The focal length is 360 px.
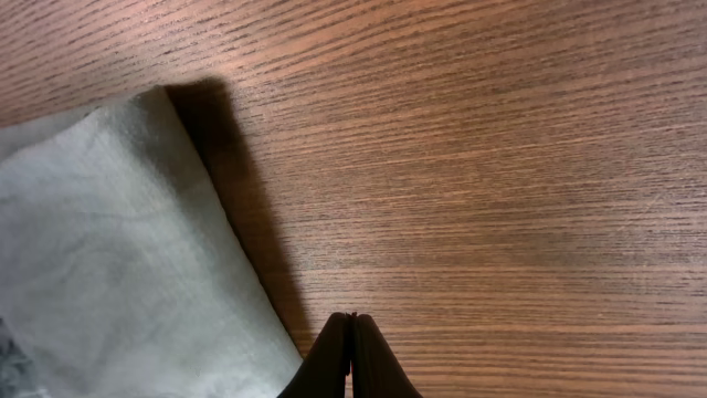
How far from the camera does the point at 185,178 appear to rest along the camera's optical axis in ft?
0.444

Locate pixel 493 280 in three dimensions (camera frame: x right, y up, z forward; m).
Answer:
(0.057, -0.033, 0.141)

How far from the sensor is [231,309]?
0.154 metres

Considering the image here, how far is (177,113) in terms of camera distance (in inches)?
5.76

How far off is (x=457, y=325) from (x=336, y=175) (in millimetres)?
84

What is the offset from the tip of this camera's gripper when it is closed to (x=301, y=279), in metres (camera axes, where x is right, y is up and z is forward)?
(-0.023, -0.003, 0.072)

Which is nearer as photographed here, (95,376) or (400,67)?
(400,67)

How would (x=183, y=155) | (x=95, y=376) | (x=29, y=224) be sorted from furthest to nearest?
1. (x=95, y=376)
2. (x=29, y=224)
3. (x=183, y=155)

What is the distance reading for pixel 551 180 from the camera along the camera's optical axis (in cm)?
12.0

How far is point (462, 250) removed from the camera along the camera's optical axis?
139 mm

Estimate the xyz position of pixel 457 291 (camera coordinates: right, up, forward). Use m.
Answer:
(0.045, -0.038, 0.148)

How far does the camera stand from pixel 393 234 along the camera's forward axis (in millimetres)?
144

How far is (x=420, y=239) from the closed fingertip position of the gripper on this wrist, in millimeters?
58

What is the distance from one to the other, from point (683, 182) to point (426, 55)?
89mm

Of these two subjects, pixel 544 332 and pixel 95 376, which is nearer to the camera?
pixel 544 332

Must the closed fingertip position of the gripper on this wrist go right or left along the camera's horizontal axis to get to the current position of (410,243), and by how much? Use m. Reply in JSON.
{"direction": "right", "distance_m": 0.024}

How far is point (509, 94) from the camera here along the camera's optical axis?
11.2 cm

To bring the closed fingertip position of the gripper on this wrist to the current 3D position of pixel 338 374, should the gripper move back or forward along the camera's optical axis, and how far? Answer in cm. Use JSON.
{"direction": "back", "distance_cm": 3.3}

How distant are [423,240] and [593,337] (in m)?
0.078

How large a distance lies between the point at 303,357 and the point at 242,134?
0.120m

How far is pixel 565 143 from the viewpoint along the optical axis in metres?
0.114

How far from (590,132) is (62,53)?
202 mm

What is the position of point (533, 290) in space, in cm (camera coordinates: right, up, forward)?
(7.1, -3.6, 13.9)

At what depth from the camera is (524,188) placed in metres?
0.123

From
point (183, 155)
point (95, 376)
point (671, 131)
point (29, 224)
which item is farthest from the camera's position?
point (95, 376)

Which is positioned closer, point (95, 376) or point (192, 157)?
point (192, 157)

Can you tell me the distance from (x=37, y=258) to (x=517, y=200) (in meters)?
0.241
